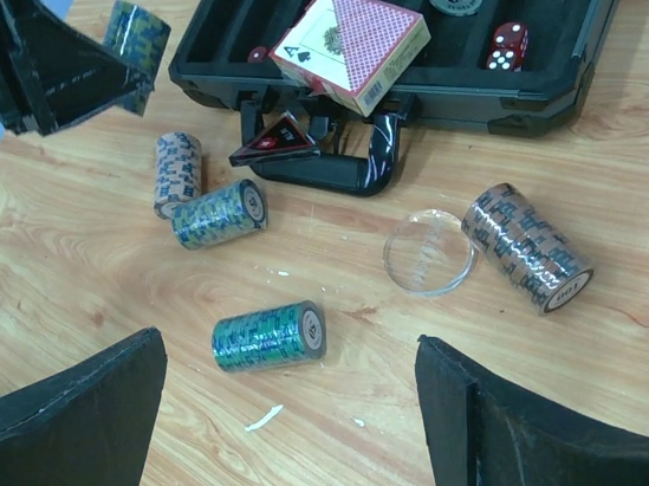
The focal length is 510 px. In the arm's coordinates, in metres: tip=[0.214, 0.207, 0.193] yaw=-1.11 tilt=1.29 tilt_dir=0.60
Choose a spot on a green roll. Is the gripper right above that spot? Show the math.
Green roll: pixel (273, 337)
Spot straight below the gripper: (442, 411)
Error right in the picture ≈ -0.093 m
Error up in the picture ≈ 0.048 m
Picture right, in the arm's axes = (cos(yaw), sin(yaw)) = (cos(-1.11), sin(-1.11)) = (0.445, -0.896)
Picture up, in the arm's axes = (-sin(yaw), cos(yaw)) = (0.896, 0.445)
Move = error right · picture right + error up · picture up = -0.093 · (0.445, -0.896) + 0.048 · (0.896, 0.445) = (0.002, 0.105) m
New position = tip + move = (0.214, 0.207) + (0.002, 0.105) = (0.216, 0.312) m
Length of the move = √(0.002² + 0.105²) = 0.105 m
Lined up (within 0.02 m)? 0.105 ≥ 0.02, so no
